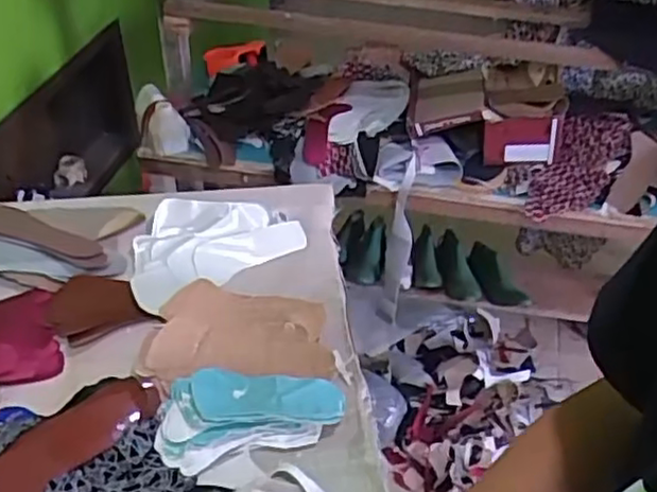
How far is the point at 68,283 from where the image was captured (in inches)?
36.34

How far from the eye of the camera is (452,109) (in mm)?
1419

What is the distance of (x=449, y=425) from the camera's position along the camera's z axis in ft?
5.617

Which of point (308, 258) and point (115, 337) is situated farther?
point (308, 258)

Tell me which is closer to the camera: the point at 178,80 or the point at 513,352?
the point at 178,80

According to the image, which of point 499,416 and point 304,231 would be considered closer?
point 304,231

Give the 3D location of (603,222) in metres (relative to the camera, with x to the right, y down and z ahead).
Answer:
(0.516, -0.044, 1.334)

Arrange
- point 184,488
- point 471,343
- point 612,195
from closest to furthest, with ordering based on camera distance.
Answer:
1. point 184,488
2. point 612,195
3. point 471,343

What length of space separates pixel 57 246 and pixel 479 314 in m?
1.274

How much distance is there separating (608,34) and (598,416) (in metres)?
1.172

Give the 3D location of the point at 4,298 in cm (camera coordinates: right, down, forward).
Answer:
(-41.7, 6.8, 92.8)

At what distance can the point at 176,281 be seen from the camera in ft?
3.109

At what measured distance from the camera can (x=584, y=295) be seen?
1.847 m

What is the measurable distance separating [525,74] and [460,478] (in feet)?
2.918

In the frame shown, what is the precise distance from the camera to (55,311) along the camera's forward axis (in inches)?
35.99

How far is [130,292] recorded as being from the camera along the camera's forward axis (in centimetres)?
92.3

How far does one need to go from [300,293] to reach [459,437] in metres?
0.862

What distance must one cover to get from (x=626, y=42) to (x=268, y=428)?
108.1cm

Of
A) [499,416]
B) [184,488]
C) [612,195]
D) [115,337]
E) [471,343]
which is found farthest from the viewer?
[471,343]

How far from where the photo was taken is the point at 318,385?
0.803 metres

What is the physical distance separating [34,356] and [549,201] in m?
0.912

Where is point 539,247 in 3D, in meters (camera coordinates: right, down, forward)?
(0.584, 0.005, 1.968)

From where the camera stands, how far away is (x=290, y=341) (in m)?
0.875
